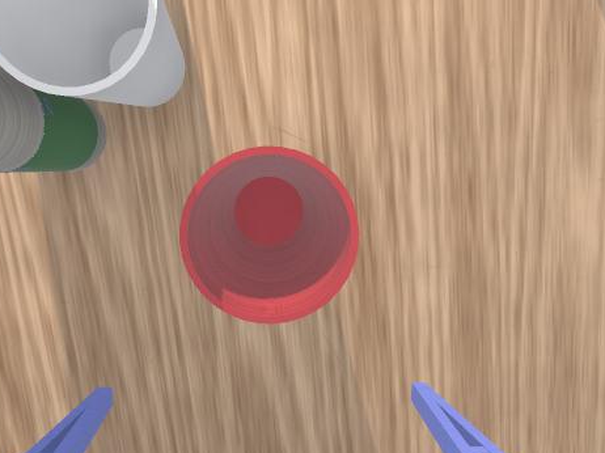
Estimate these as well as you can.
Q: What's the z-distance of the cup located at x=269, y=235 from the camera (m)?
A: around 0.291 m
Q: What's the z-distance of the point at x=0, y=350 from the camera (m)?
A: around 0.292 m
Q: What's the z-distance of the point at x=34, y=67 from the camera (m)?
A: around 0.184 m
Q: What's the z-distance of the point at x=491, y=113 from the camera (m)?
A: around 0.296 m
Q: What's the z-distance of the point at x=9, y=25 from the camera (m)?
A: around 0.180 m
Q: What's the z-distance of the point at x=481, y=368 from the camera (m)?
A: around 0.317 m
